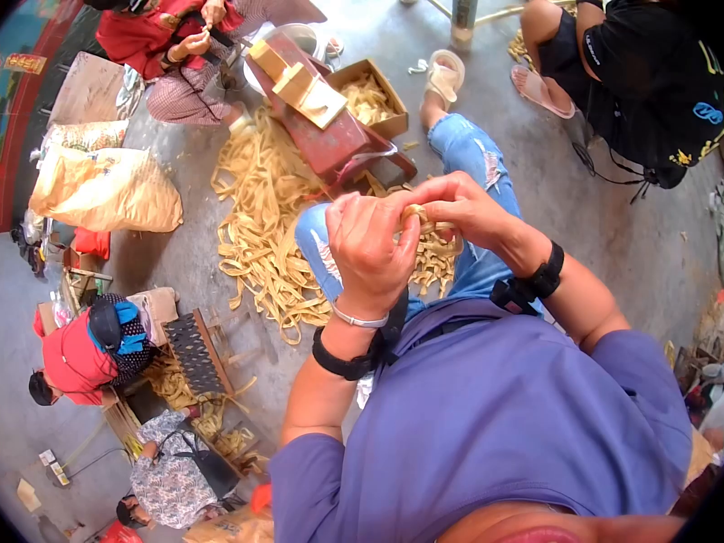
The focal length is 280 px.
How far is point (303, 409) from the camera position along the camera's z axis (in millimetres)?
308

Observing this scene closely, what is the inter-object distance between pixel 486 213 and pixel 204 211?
47.92 inches

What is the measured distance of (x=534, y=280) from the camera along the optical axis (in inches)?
10.85

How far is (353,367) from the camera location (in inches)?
11.56

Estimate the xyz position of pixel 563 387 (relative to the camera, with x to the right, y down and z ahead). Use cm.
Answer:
(16.8, 9.7, 17.1)

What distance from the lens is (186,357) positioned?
2.754ft

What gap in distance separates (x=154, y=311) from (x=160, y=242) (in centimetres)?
45.8

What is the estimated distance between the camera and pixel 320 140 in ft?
1.548

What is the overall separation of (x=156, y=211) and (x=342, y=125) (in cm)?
108.6

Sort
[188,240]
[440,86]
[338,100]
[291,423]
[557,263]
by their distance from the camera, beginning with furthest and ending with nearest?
[188,240], [440,86], [338,100], [291,423], [557,263]

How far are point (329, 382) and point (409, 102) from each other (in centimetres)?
90.6

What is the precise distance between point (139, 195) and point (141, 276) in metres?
0.675

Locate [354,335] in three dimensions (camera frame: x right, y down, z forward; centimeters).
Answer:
(-0.7, 6.5, 27.6)

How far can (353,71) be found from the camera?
63.5 cm

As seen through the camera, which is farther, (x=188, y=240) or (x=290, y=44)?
(x=188, y=240)

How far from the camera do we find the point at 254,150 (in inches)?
34.53

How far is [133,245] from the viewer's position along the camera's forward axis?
1.317 meters

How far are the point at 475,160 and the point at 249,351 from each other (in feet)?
3.803

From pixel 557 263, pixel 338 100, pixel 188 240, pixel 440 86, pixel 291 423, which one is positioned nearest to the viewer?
pixel 557 263

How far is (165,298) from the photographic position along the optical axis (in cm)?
108.0

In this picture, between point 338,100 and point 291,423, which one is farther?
point 338,100

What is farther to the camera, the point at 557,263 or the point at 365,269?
the point at 557,263

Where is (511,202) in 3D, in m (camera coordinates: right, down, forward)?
(0.260, -0.117, 0.421)
